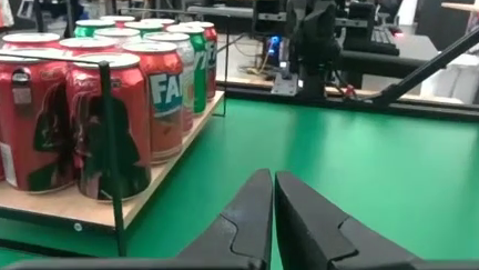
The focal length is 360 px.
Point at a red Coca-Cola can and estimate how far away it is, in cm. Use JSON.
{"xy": [83, 46], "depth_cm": 36.6}
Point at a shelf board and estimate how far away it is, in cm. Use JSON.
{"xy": [63, 203], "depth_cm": 33.1}
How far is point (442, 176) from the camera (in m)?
0.535
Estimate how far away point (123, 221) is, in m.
0.318
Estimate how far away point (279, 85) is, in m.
0.864
